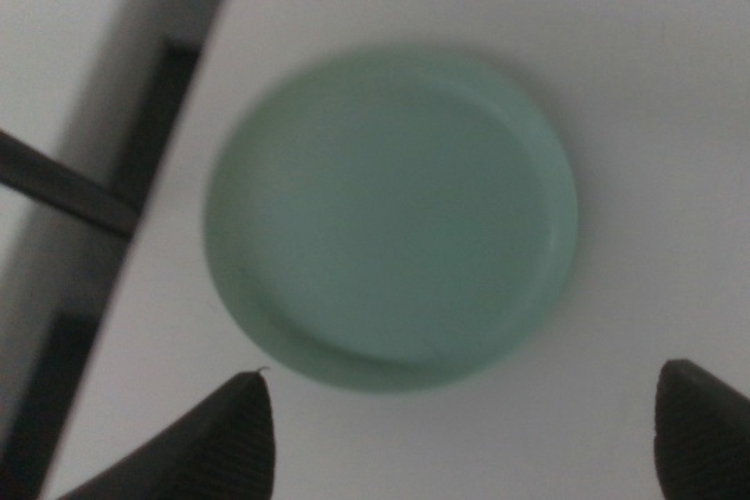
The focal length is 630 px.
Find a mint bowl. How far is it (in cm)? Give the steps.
Location: (390, 229)
Edge pixels: (203, 231), (577, 206)
Span in the image = √((577 - 203)² + (231 - 206)²) = 375 px
Actual span ≈ 19.3 cm
Distance from the camera = focal length × actual span / span in the image = 630 × 19.3 / 375 = 32.4 cm
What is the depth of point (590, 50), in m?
0.360
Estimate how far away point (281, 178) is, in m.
0.336
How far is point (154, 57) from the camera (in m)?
0.383
